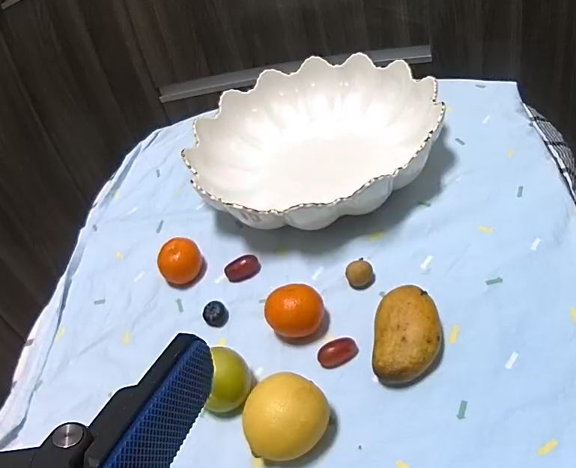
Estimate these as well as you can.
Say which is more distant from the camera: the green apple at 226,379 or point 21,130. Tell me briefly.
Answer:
Farther: point 21,130
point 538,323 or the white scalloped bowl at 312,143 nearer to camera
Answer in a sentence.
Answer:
I'd say point 538,323.
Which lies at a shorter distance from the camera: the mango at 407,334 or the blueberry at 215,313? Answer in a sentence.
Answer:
It's the mango.
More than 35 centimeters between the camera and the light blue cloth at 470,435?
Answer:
no
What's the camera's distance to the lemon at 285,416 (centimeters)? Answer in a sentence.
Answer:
That's 27.4 centimeters.
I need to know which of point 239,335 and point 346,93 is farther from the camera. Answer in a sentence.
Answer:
That's point 346,93.
